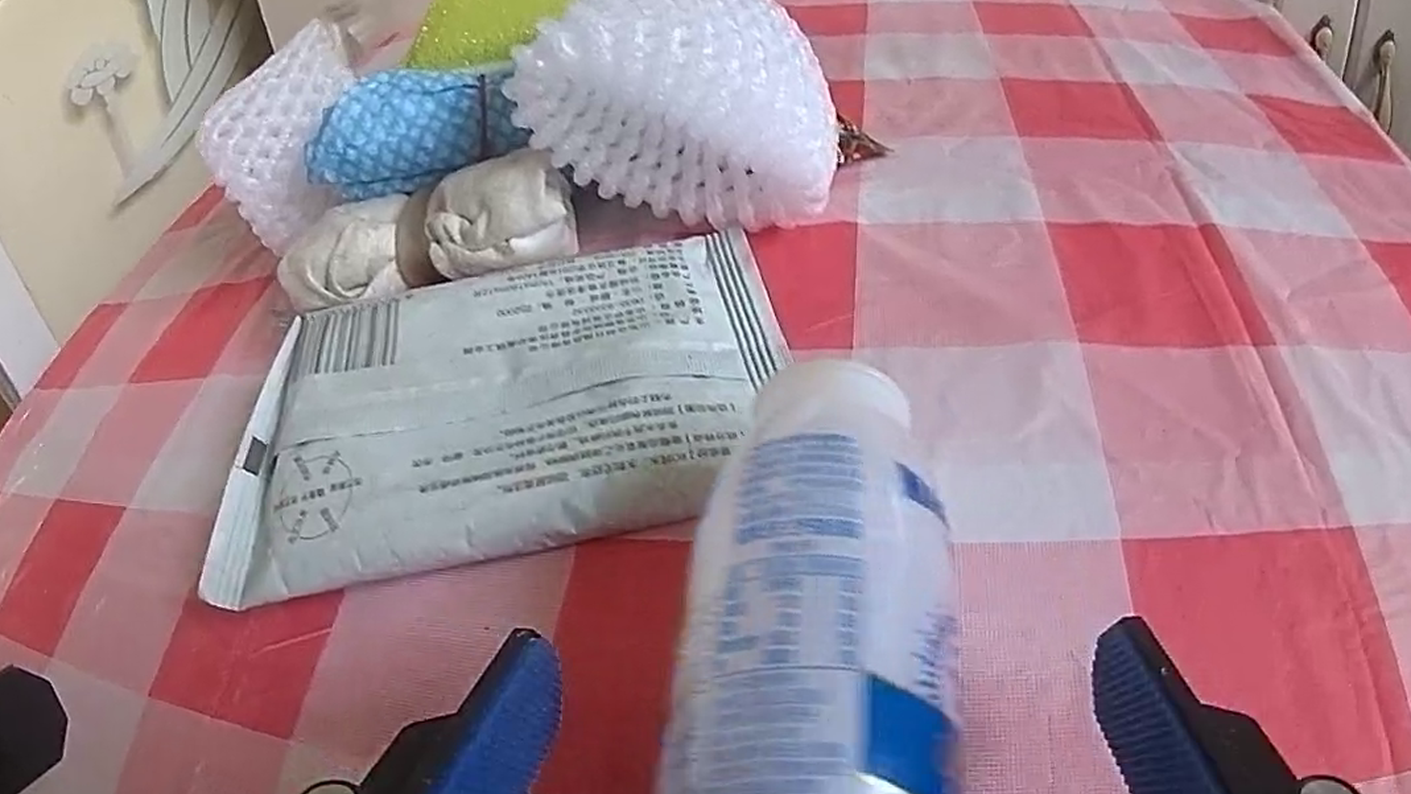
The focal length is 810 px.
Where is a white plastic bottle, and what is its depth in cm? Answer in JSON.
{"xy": [824, 670], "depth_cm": 9.7}
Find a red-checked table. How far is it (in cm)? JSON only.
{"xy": [1232, 378], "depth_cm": 18.1}
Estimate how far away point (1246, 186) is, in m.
0.242
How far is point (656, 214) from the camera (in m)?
0.225
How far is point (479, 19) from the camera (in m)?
0.239
